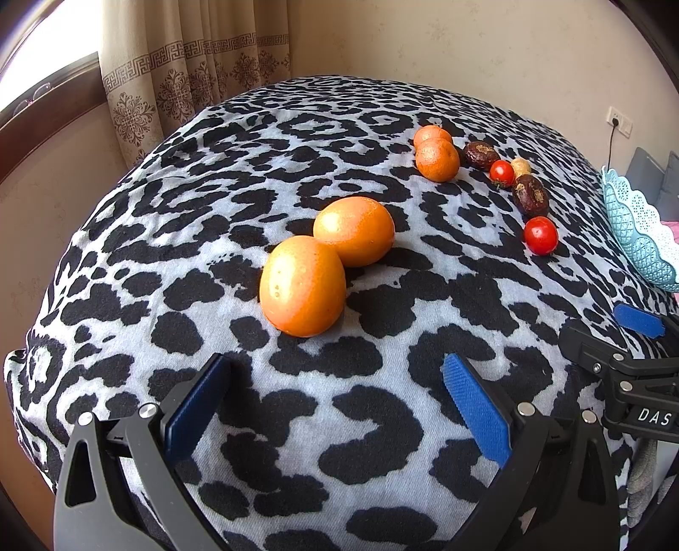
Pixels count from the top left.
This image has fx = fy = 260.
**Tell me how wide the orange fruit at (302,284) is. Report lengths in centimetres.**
3.5

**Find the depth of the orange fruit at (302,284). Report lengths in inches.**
3.9

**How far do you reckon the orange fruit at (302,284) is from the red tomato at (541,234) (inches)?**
6.7

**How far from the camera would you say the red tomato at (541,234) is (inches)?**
5.7

